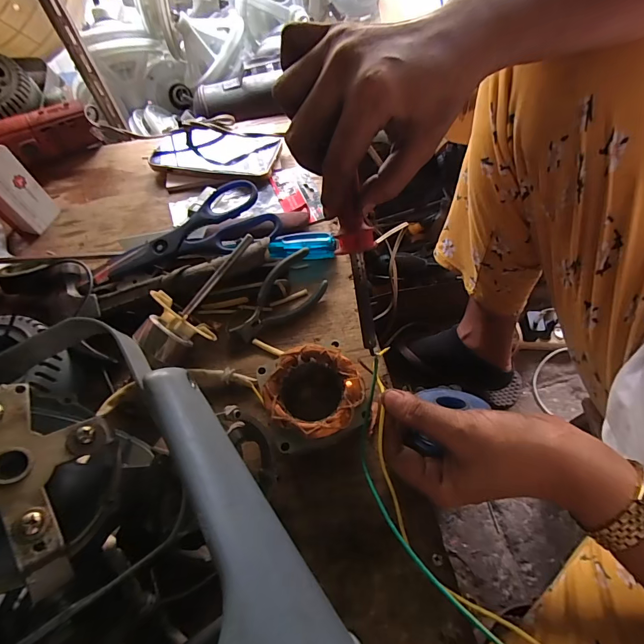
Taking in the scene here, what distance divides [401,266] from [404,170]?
0.443 metres

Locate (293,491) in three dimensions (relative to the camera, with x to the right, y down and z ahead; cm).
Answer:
(-2.1, 12.9, 28.2)

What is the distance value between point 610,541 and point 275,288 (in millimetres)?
306

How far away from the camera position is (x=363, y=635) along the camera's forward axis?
240 mm

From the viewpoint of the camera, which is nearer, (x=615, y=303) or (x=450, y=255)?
(x=615, y=303)

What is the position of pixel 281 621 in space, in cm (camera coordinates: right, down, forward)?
(-1.7, 12.1, 15.1)

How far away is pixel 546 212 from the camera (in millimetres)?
361

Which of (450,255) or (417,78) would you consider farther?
(450,255)

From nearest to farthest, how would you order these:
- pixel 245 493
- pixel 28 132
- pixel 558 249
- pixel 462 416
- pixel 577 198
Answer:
pixel 245 493 → pixel 462 416 → pixel 577 198 → pixel 558 249 → pixel 28 132

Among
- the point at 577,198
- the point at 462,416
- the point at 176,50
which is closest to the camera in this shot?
the point at 462,416

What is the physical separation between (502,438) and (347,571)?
14.3 centimetres

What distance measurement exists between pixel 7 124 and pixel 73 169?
8.0cm

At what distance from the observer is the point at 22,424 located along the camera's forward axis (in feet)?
0.588

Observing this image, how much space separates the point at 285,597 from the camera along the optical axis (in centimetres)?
16.1

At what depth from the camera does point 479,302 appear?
507mm

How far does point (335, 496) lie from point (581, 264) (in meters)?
0.312

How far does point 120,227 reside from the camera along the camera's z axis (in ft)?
1.451

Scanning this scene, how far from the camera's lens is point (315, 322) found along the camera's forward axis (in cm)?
36.5

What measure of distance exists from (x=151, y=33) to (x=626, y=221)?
29.61 inches

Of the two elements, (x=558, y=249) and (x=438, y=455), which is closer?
(x=438, y=455)

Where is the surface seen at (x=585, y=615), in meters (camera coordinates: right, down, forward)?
(0.163, 0.182, 0.231)

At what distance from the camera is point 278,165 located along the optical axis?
482 millimetres

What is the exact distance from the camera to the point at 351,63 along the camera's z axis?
0.652 feet
